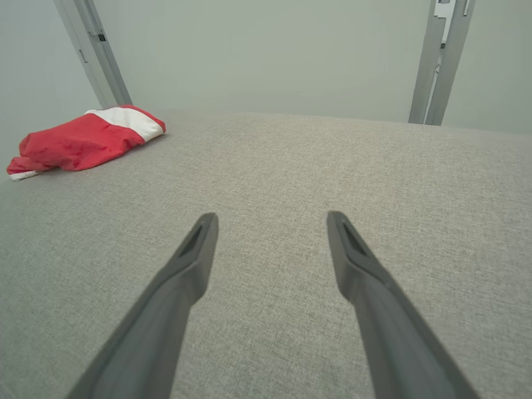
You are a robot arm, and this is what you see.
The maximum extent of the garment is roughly 24.3 centimetres.
